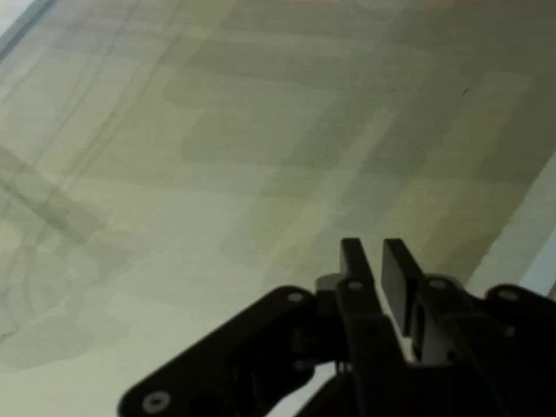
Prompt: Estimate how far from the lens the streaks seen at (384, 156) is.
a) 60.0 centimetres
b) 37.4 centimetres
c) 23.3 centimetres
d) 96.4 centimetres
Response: a)

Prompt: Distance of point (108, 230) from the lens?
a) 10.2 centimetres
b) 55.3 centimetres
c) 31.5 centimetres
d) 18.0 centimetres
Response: b)

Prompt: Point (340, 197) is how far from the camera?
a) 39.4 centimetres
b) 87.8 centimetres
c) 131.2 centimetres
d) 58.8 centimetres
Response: d)

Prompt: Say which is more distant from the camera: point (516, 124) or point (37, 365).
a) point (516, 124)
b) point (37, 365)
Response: a)

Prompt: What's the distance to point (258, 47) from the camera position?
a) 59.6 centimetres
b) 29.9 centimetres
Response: a)

